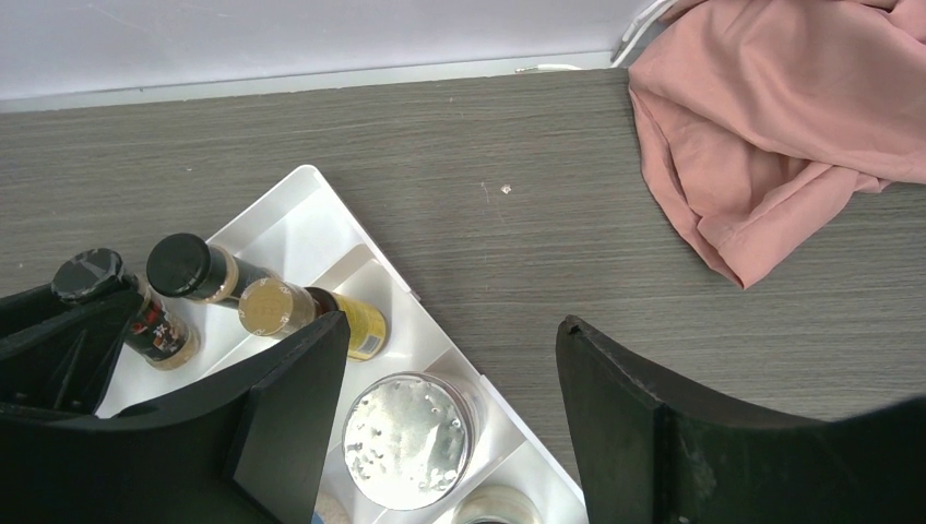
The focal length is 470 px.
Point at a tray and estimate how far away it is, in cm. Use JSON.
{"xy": [297, 234], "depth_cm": 39.3}
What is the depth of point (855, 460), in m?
0.041
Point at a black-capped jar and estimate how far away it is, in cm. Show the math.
Location: (194, 272)
Edge pixels: (196, 301), (221, 247)
Apparent span = sqrt((221 - 196)^2 + (301 - 247)^2) = 60 px
Real span ≈ 3.6 cm
Depth = focal length * real span / apparent span = 470 * 3.6 / 60 = 28.2 cm
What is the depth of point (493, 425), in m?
0.343
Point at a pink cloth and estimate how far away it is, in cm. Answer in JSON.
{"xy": [780, 82], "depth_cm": 30.4}
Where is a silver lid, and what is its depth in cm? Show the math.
Location: (410, 436)
Edge pixels: (343, 441), (473, 441)
Apparent span = 473 - 343 = 130 px
Real span ≈ 5.7 cm
Depth = focal length * real span / apparent span = 470 * 5.7 / 130 = 20.6 cm
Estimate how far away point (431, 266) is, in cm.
37.8
